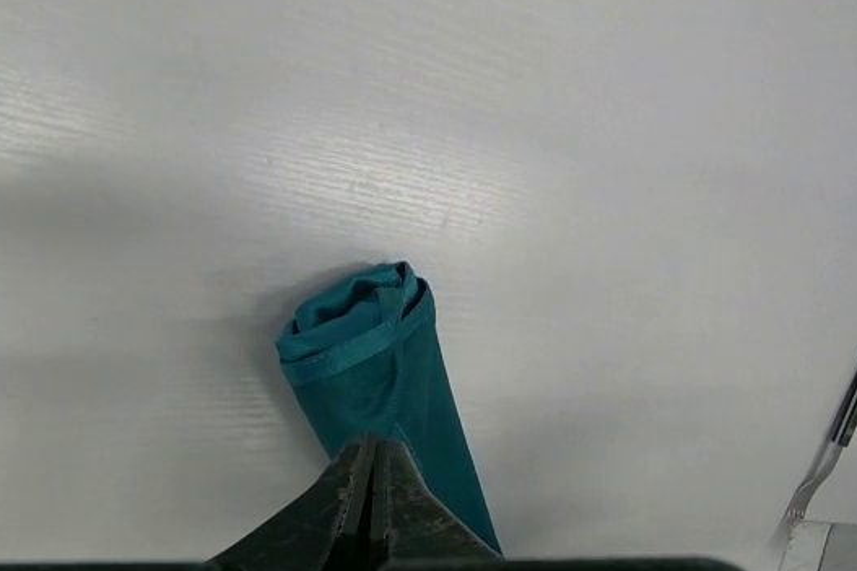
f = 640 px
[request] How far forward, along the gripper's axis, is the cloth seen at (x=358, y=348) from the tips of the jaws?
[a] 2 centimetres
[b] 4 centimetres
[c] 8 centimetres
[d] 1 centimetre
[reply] [c]
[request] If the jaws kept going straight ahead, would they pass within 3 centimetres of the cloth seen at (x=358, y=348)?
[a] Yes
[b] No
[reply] [b]
